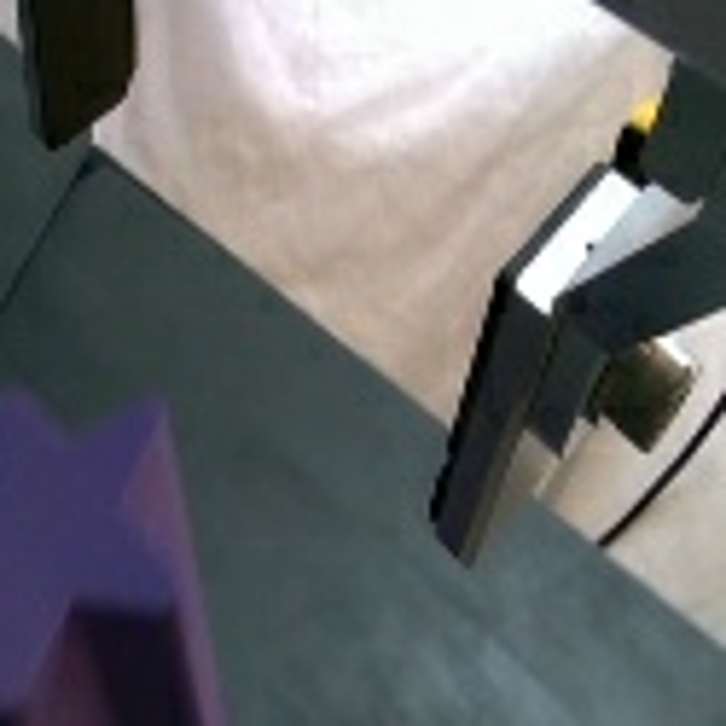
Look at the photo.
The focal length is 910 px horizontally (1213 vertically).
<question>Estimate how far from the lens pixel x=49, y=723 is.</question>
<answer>12.2 centimeters</answer>
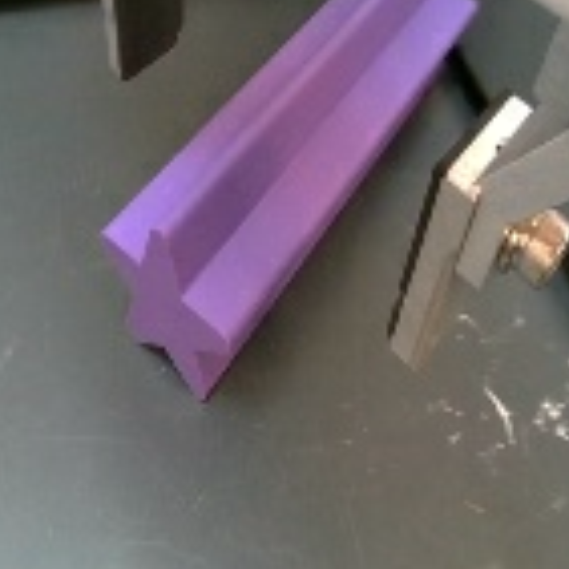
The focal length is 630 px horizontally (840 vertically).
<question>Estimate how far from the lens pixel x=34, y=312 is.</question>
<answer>18.0 centimeters</answer>
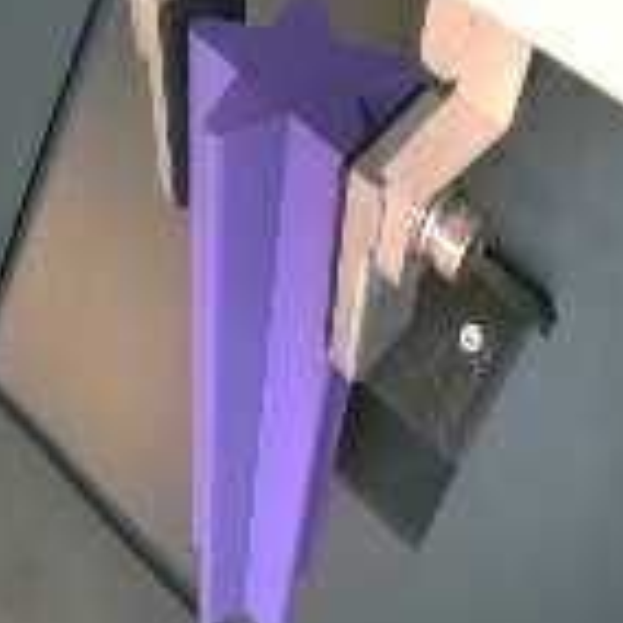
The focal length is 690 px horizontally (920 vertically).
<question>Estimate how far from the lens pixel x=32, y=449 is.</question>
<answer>42.0 centimeters</answer>
